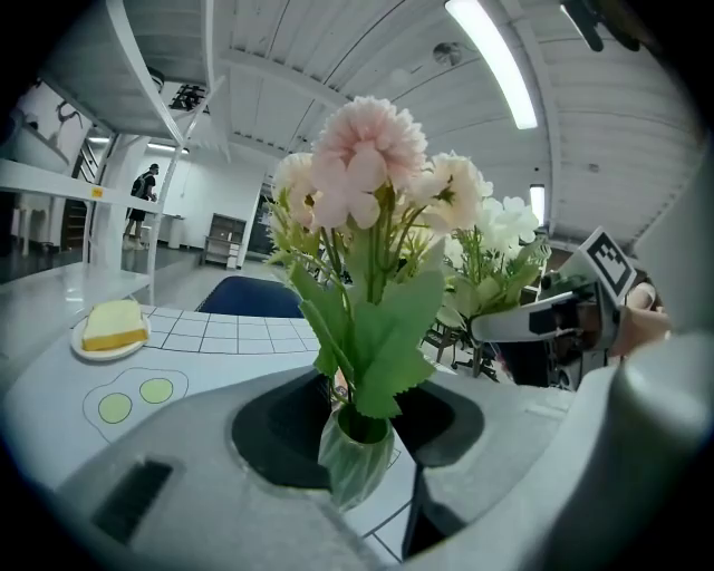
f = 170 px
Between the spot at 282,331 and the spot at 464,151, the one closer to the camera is the spot at 282,331.
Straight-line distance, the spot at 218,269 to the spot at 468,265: 4.45 meters.
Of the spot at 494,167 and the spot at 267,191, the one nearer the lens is the spot at 494,167.
